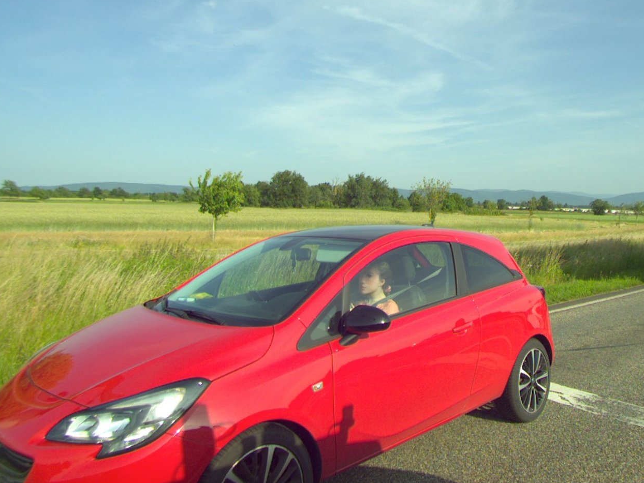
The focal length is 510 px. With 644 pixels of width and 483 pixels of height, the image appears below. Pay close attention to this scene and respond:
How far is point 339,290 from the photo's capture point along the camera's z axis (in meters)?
4.47

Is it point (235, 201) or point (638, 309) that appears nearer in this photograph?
point (638, 309)

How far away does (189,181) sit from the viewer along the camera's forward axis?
97.8 feet

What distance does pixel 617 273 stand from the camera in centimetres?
1505

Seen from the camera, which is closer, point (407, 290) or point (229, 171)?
point (407, 290)

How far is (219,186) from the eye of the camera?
1189 inches

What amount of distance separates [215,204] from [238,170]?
2.50 meters

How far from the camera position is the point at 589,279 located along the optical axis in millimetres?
13706

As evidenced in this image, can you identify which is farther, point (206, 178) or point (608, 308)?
point (206, 178)

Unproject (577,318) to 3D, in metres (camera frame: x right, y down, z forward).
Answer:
(4.09, 1.18, 8.10)

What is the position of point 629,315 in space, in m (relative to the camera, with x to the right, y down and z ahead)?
(5.04, 1.17, 8.26)

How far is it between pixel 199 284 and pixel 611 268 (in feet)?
54.0

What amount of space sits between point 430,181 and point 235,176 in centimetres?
1482

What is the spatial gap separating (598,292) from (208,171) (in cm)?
2353

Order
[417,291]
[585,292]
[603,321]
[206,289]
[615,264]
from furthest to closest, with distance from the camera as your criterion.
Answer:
[615,264] > [585,292] > [603,321] > [417,291] > [206,289]

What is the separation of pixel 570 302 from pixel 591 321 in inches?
71.3

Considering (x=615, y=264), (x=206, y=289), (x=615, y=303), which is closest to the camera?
(x=206, y=289)

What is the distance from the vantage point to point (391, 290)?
477 centimetres

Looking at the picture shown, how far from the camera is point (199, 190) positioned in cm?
2922

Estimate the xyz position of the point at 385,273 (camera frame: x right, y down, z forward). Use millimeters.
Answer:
(427, 206, 3459)

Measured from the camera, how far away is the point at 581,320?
798cm

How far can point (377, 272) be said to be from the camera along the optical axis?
3.48 m

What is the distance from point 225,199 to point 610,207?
6047cm
